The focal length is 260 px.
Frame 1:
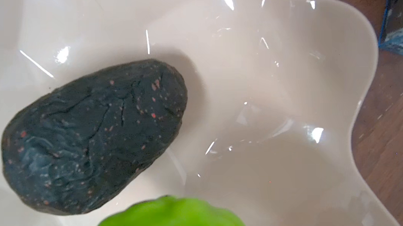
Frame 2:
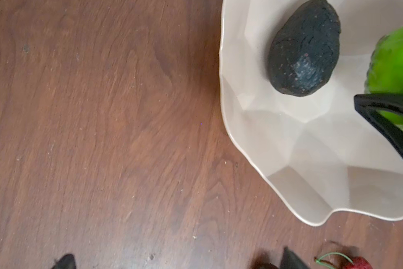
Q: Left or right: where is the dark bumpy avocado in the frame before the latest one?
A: left
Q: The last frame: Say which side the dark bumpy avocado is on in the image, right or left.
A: right
